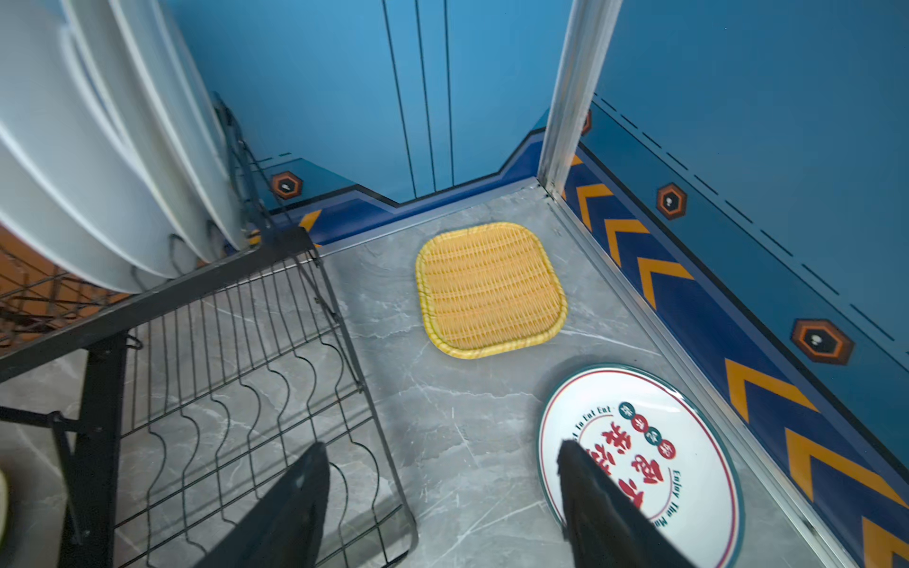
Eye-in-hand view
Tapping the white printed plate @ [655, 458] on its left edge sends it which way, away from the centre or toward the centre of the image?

away from the centre

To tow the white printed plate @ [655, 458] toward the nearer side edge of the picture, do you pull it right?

yes

